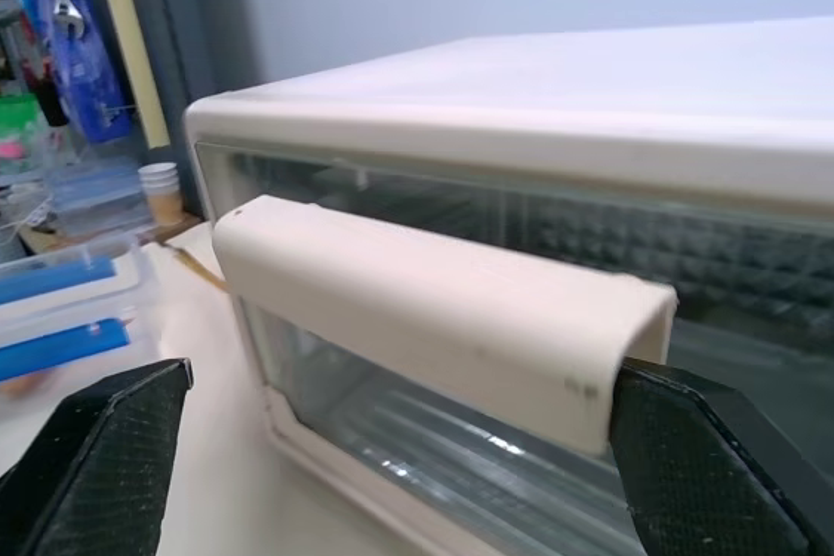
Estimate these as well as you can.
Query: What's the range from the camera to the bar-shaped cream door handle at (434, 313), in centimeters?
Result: approx. 11.6 cm
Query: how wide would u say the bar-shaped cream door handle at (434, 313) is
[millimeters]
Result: approx. 33 mm
